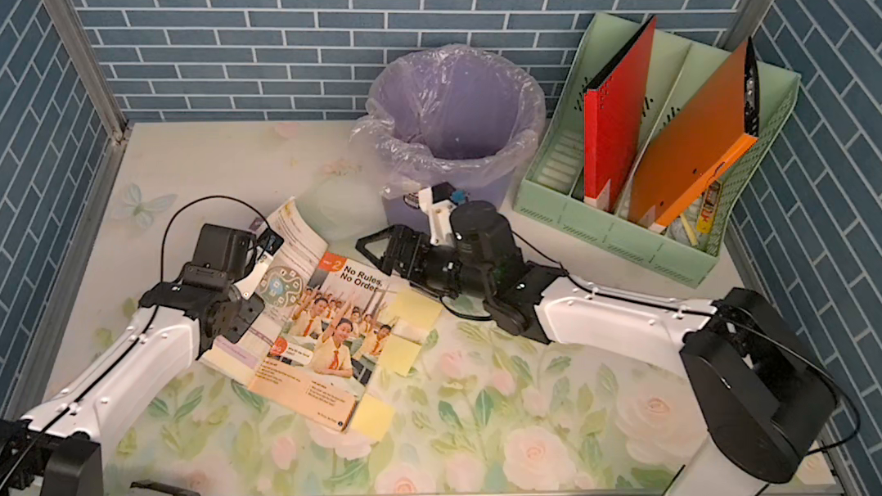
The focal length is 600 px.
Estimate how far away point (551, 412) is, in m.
0.869
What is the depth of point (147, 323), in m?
0.575
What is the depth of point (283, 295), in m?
0.943
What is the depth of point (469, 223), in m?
0.696
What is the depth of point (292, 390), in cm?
87.5
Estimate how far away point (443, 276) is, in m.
0.757
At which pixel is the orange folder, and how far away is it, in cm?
(716, 122), 79.5 cm
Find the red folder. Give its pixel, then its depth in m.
(616, 107), 0.908 m
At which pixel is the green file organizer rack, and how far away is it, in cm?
(647, 145), 114.4 cm
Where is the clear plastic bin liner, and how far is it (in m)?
(439, 114), 1.023 m
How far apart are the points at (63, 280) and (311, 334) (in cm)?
47.3
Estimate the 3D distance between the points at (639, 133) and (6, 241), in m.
1.098
